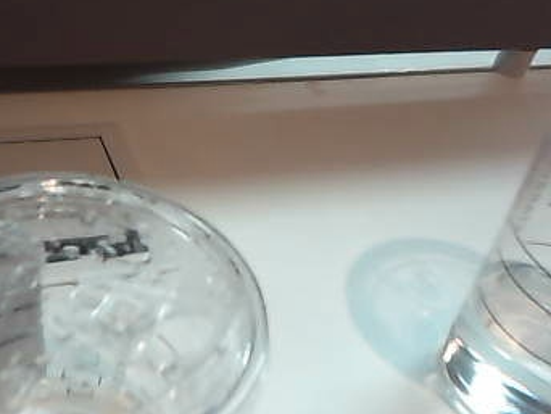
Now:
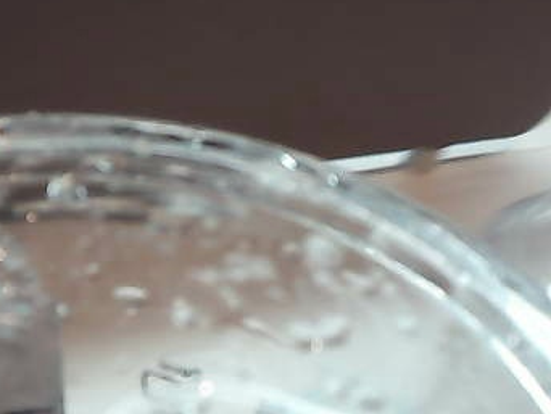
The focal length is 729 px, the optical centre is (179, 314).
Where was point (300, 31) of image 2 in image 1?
out of view
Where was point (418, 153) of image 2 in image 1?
[510, 55]
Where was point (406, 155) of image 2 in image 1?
[499, 56]
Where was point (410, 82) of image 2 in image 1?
out of view
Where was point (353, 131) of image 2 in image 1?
[452, 22]
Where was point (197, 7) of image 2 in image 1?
out of view
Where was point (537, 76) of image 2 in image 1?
out of view
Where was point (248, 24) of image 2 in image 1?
out of view
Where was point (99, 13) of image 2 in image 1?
out of view
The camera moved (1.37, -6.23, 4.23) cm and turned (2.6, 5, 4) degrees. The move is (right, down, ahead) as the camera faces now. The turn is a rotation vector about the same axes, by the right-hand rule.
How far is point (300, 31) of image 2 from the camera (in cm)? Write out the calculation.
Match in image 1: out of view, so can't triangulate
Estimated depth ≈ 37.0 cm
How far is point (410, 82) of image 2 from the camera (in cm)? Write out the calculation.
Match in image 1: out of view, so can't triangulate
Estimated depth ≈ 43.1 cm
